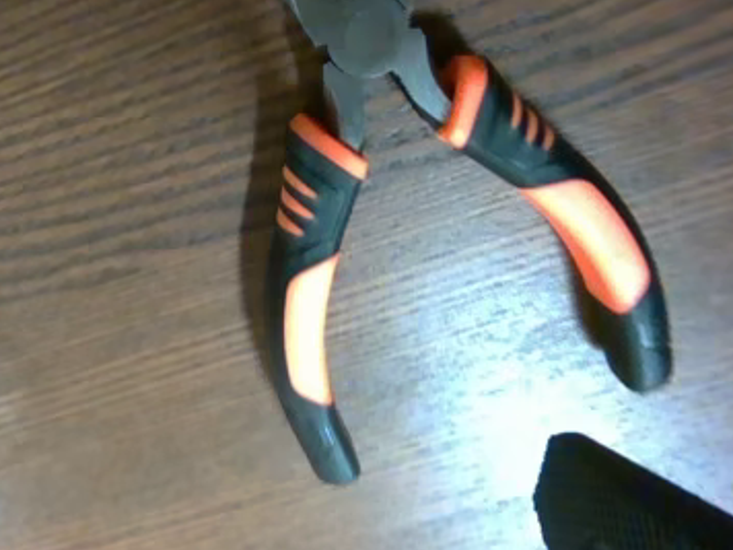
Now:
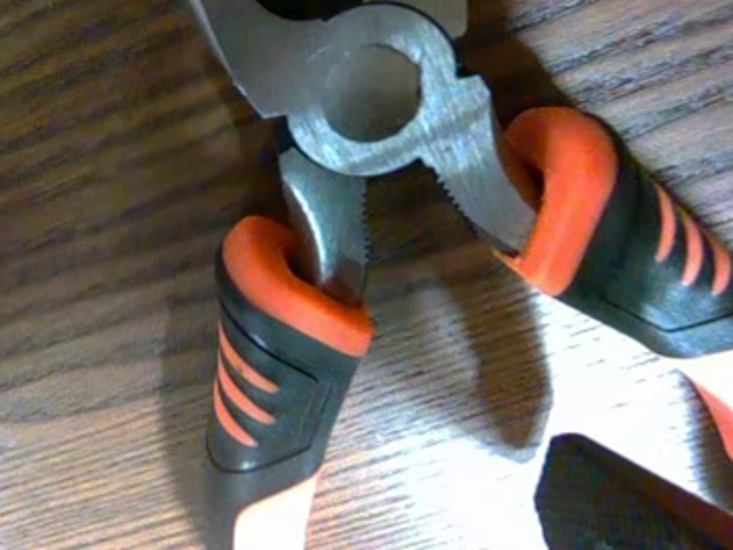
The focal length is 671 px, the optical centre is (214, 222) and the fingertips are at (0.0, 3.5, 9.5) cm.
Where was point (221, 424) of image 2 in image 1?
[282, 228]
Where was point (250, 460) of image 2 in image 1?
[298, 246]
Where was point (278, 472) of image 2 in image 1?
[315, 253]
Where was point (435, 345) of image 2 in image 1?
[405, 206]
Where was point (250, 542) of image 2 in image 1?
[294, 304]
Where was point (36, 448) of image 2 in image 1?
[160, 268]
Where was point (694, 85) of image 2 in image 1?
[542, 52]
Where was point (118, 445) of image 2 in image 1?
[211, 269]
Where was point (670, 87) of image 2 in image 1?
[529, 52]
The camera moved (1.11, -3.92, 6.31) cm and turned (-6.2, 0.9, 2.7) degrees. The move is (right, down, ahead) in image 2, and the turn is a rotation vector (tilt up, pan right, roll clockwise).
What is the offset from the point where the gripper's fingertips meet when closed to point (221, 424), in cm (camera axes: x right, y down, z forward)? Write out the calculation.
In image 1: (282, 228)
Lens distortion: small
With the camera's turn undone = (282, 228) rotated by (6.2, -0.9, -2.7) degrees = (270, 152)
Parallax in y = 152 − 424 = -272 px
Pixels from centre = 152 − 222 = -70 px
Depth = (focal length × move down − pixels from centre × move ahead) / parallax = (671 × (-3.92) − (-70) × 6.31) / (-272) = (-2630.32 − (-441.7)) / (-272) = -2188.62 / (-272) = 8.0 cm
Right of the camera = (x − centre x) × depth / focal length = (221 − 214) × 8.0 / 671 = 0.1 cm
Down from the camera = (y − centre y) × depth / focal length = (424 − 222) × 8.0 / 671 = 2.4 cm
Offset = (right, down, depth) − fingertips = (0.1, 2.4, 8.0) − (0.0, 3.5, 9.5) = (0.1, -1.1, -1.5) cm
Between the fingers? maybe
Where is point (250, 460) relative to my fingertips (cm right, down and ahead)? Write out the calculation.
In image 1: (298, 246)
Lens distortion: small
With the camera's turn undone = (298, 246) rotated by (6.2, -0.9, -2.7) degrees = (287, 170)
Parallax in y = 170 − 460 = -290 px
Pixels from centre = 170 − 222 = -52 px
Depth = (focal length × move down − pixels from centre × move ahead) / parallax = (671 × (-3.92) − (-52) × 6.31) / (-290) = (-2630.32 − (-328.12)) / (-290) = -2302.2 / (-290) = 7.9 cm
Right of the camera = (x − centre x) × depth / focal length = (250 − 214) × 7.9 / 671 = 0.4 cm
Down from the camera = (y − centre y) × depth / focal length = (460 − 222) × 7.9 / 671 = 2.8 cm
Offset = (right, down, depth) − fingertips = (0.4, 2.8, 7.9) − (0.0, 3.5, 9.5) = (0.4, -0.7, -1.6) cm
Between the fingers? maybe
